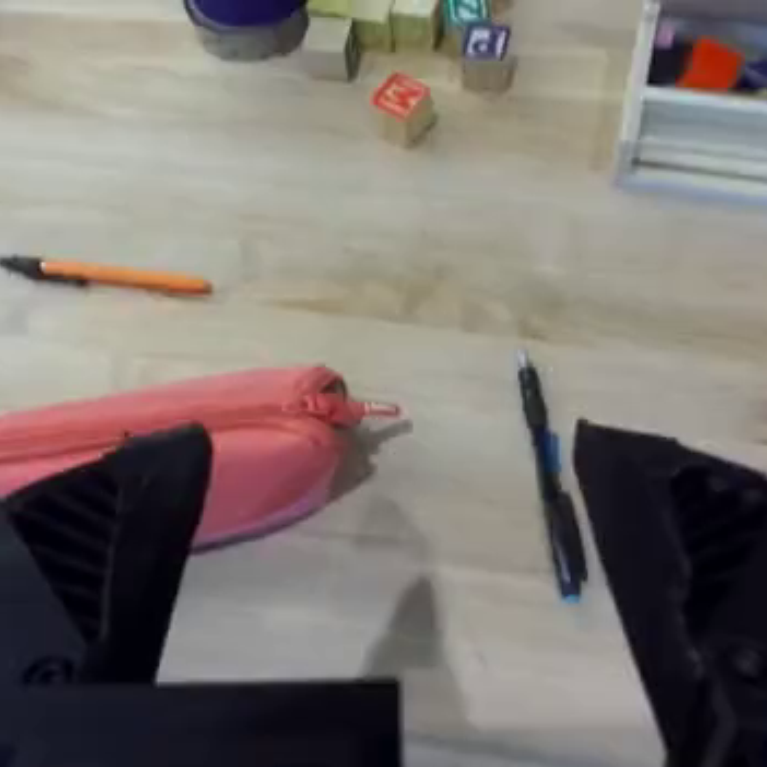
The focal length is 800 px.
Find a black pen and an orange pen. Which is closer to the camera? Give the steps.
Black pen: pixel (560, 514), depth: about 42.3 cm
Orange pen: pixel (64, 272), depth: about 51.7 cm
Compare the depths: 42.3 < 51.7
Closer to the camera: black pen
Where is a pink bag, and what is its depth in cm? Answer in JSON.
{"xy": [269, 411], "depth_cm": 38.6}
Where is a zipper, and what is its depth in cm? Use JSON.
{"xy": [322, 400], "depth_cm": 39.3}
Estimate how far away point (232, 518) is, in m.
0.408
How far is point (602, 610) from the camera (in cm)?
40.9
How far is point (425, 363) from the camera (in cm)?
47.4
